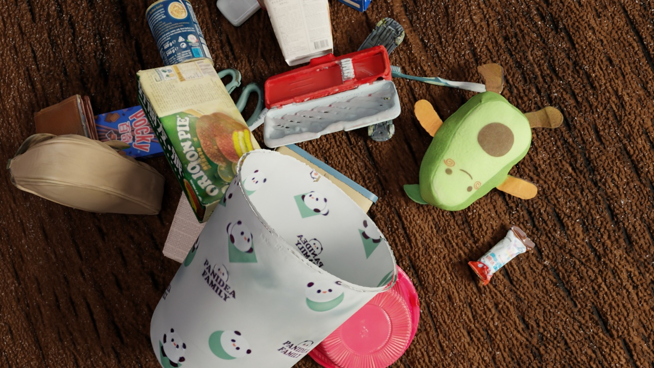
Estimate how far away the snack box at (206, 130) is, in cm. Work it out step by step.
Opposite edges: (138, 72), (210, 215)
Real span parallel to the image plane ≈ 23.4 cm
Span in pixels = sqrt((210 - 138)^2 + (215 - 72)^2) = 160 px
Focal length ≈ 470 px
Distance = focal length * real span / span in pixels = 470 * 23.4 / 160 = 68.7 cm
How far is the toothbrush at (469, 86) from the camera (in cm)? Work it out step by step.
Opposite edges: (391, 75), (502, 75)
Real span parallel to the image plane ≈ 17.9 cm
Span in pixels = 502 - 391 = 111 px
Distance = focal length * real span / span in pixels = 470 * 17.9 / 111 = 75.8 cm
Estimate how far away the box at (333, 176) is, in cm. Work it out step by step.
Opposite edges: (285, 145), (372, 205)
Real span parallel to the image plane ≈ 16.0 cm
Span in pixels = sqrt((372 - 285)^2 + (205 - 145)^2) = 106 px
Distance = focal length * real span / span in pixels = 470 * 16.0 / 106 = 70.9 cm
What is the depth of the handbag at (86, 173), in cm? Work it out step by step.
Opposite edges: (7, 161), (163, 184)
Real span parallel to the image plane ≈ 23.0 cm
Span in pixels = sqrt((163 - 7)^2 + (184 - 161)^2) = 158 px
Distance = focal length * real span / span in pixels = 470 * 23.0 / 158 = 68.4 cm
